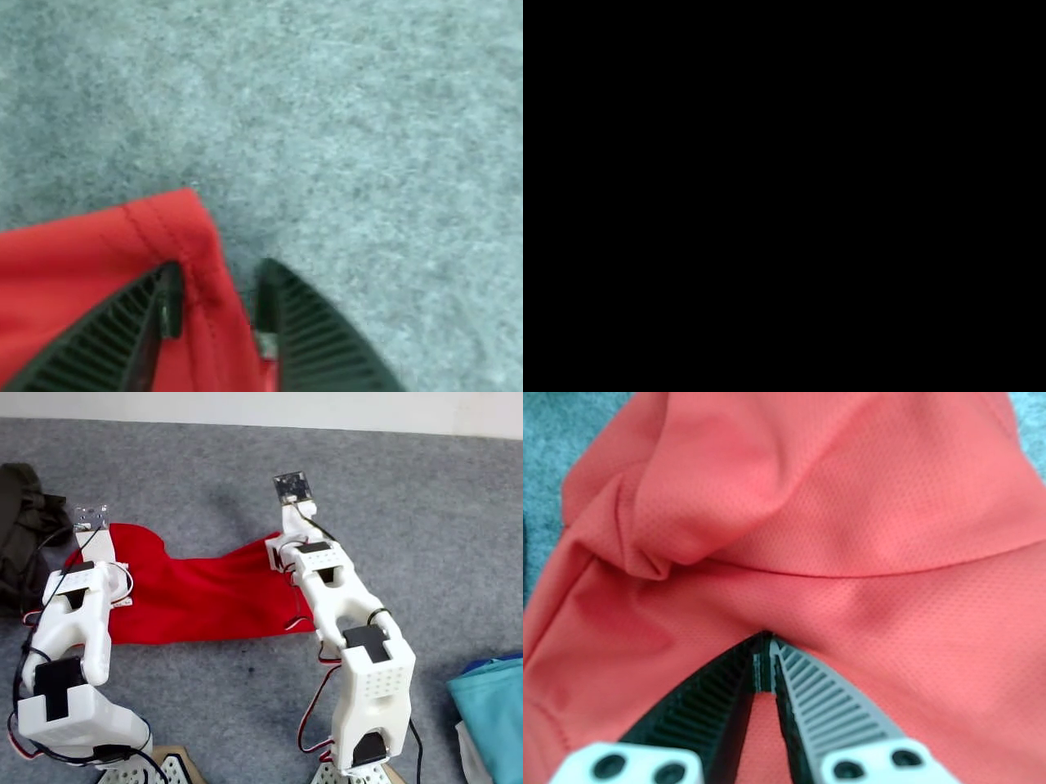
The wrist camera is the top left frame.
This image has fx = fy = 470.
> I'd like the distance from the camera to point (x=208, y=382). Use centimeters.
Roughly 11.8 cm from the viewpoint.
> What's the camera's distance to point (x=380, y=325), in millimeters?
132 mm from the camera.
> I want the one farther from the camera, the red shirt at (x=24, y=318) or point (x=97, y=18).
Point (x=97, y=18) sits farther back.
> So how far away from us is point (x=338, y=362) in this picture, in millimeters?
92 mm from the camera.
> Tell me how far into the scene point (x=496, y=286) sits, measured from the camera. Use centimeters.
13.6 cm, roughly.
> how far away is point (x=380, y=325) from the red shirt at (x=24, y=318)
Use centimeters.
My estimate is 9.3 cm.
